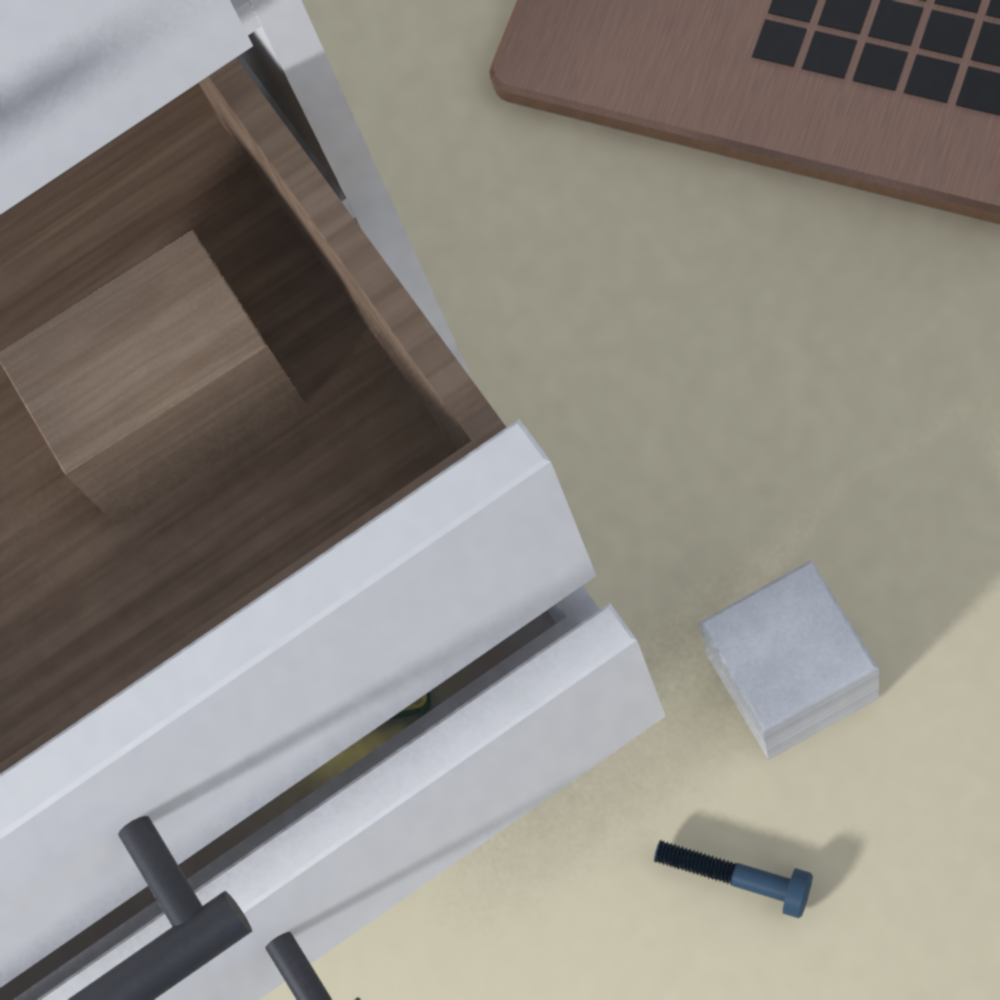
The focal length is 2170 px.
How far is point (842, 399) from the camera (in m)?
0.76
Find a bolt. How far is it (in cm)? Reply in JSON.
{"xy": [741, 876], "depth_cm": 69.7}
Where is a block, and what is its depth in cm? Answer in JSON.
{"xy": [149, 379], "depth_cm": 52.2}
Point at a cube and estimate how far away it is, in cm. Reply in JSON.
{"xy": [790, 659], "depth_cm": 68.6}
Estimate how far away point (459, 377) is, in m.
0.48
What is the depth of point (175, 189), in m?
0.58
